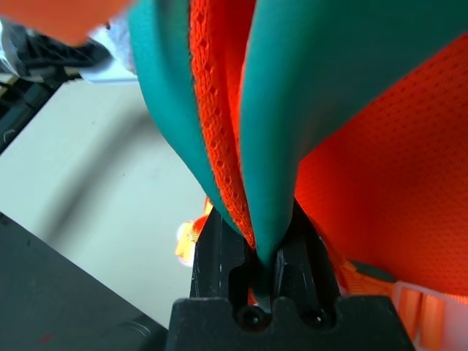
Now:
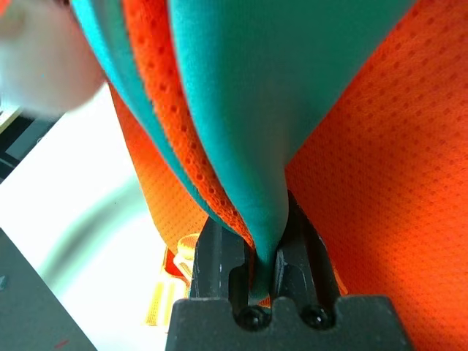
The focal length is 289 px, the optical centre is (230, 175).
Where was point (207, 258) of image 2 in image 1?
on the gripper
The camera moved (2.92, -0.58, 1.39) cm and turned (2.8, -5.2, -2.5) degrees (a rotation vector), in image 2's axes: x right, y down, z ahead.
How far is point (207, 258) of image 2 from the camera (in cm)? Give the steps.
Same point in image 1: it moves with the camera, so can't triangulate
Depth by eye: about 8.0 cm
